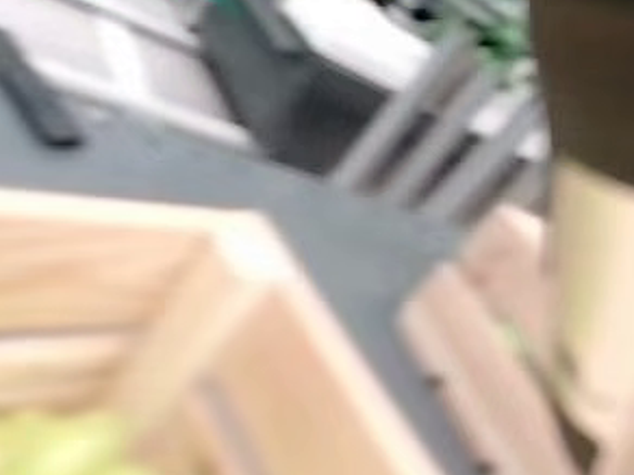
Is pixel (576, 432) at a shallower depth than pixel (580, 246)? Return JSON.
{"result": false}
Depth to pixel (567, 378), please. Measure in centimetres. Return JSON.
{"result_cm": 16.1}
Is pixel (626, 315) nearer the camera than pixel (609, 467), or is it the reverse? Return JSON.
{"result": "pixel (626, 315)"}
I need to know: is pixel (444, 287) nearer the camera than pixel (628, 150) is? Return JSON.
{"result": false}
How far apart are pixel (444, 287) and pixel (609, 467) in real space, point to point, in centimetres? Return JSON.
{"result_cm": 38.1}
Now find how far pixel (576, 432) is from pixel (626, 315). Measure in centimetres. Return JSON.
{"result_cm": 5.1}
